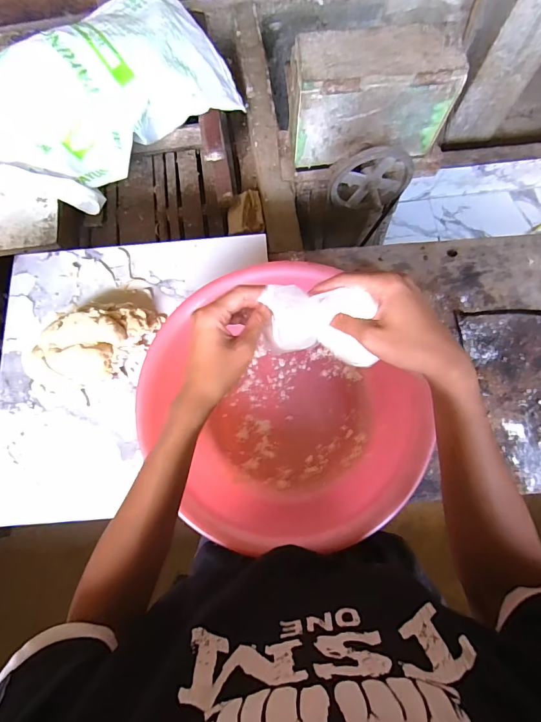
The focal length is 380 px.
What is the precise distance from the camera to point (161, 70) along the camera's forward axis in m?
0.933

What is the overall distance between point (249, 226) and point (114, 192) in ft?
1.497

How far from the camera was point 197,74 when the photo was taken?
0.983m

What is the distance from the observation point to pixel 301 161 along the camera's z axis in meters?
0.960

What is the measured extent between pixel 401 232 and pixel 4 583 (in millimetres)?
2054

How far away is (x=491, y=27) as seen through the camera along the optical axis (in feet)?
4.460

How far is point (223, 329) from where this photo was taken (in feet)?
1.225

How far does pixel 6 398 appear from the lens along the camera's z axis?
0.668 m

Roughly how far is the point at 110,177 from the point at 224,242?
19.76 inches

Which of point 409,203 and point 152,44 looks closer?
point 152,44

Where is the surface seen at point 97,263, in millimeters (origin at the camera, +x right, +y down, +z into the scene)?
(-330, -187, 732)

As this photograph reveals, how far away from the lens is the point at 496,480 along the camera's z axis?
0.340 meters

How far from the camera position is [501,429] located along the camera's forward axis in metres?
0.648

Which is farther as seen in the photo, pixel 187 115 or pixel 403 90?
pixel 187 115

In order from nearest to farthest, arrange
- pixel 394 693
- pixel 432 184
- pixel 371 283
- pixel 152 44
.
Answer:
pixel 394 693 → pixel 371 283 → pixel 152 44 → pixel 432 184

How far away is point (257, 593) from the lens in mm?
375

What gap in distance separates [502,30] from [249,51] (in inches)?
35.78

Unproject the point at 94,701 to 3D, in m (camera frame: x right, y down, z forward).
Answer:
(-0.109, 0.211, 0.238)

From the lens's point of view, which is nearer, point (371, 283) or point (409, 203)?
point (371, 283)

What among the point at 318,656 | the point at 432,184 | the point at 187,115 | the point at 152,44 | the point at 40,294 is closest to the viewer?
the point at 318,656

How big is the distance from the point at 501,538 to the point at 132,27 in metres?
1.256

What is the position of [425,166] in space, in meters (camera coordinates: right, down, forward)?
(0.402, -0.503, 0.993)

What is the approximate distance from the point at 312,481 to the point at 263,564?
0.631 ft
